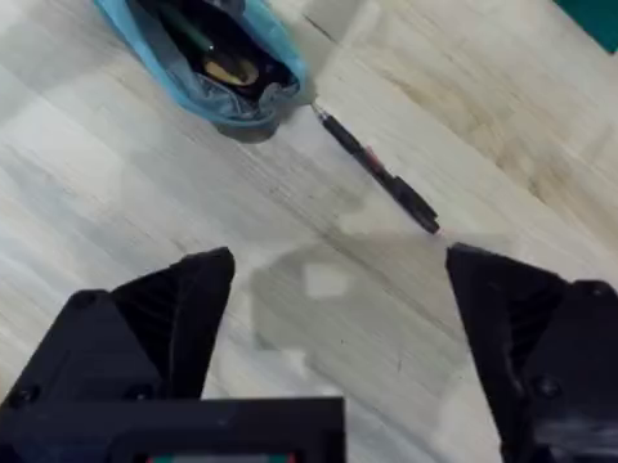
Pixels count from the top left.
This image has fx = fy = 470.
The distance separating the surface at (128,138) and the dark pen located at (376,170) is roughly 20 cm.
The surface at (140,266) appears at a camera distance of 39 cm.
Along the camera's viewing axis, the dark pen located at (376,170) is 38 cm out.
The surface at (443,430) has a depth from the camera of 38 cm.
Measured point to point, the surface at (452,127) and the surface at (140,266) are 28 cm apart.
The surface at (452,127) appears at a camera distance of 38 cm.
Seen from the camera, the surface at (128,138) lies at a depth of 39 cm.
